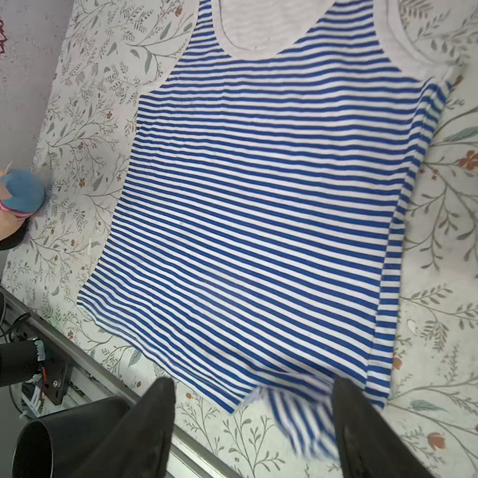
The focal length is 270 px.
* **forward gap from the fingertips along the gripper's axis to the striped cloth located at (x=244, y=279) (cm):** 19.9
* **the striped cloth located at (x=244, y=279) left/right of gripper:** left
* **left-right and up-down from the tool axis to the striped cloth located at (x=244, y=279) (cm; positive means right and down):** [-1.2, 8.9]
